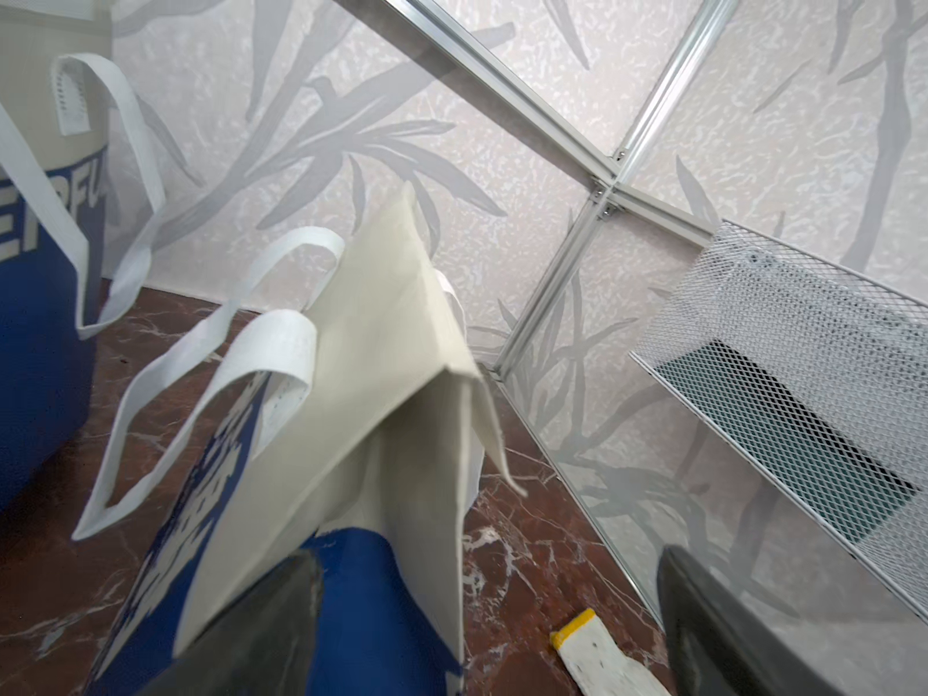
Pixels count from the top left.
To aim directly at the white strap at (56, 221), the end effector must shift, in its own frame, up.
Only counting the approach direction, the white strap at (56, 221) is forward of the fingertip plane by 10 cm.
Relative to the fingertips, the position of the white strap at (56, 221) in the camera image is higher.
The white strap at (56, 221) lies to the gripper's left.
